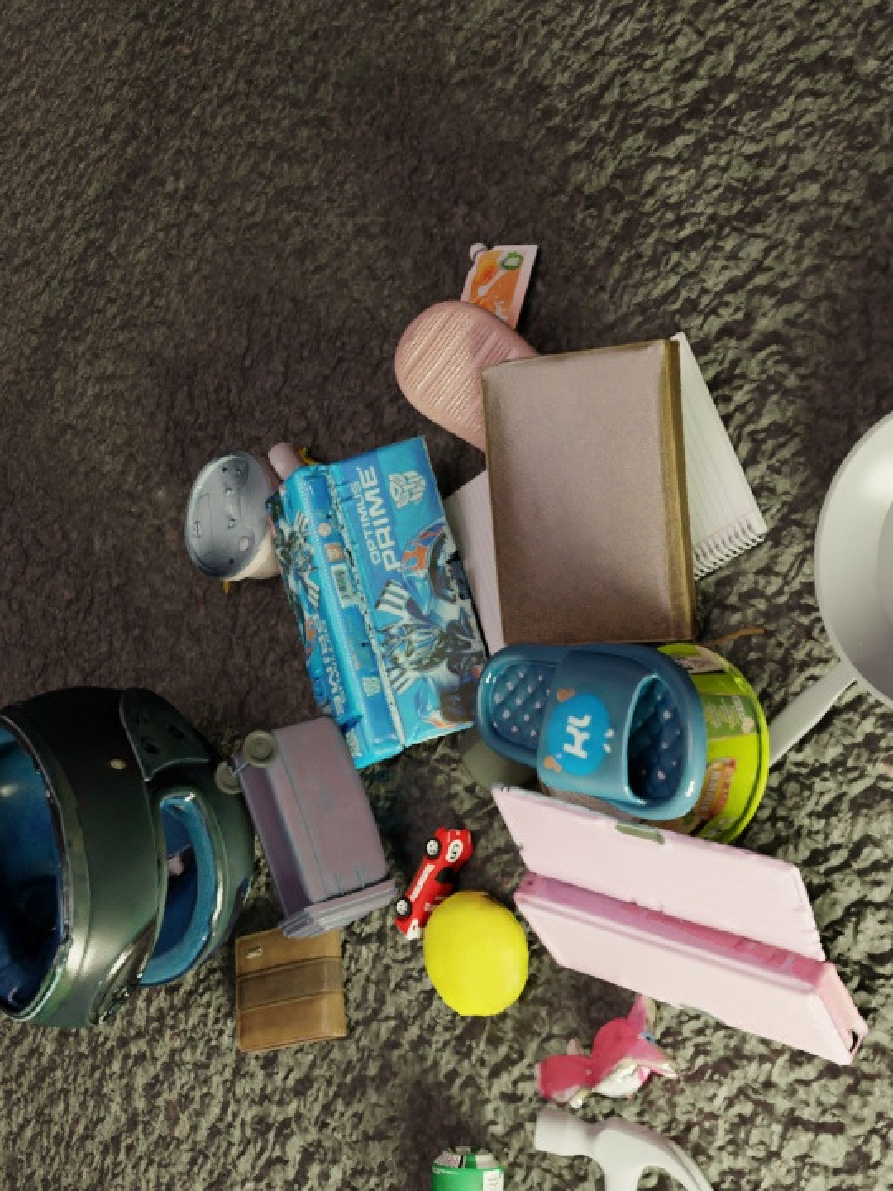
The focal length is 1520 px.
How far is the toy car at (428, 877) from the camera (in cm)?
117.8
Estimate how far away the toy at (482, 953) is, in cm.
114.2
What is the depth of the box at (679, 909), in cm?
97.3
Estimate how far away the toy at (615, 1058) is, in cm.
104.8
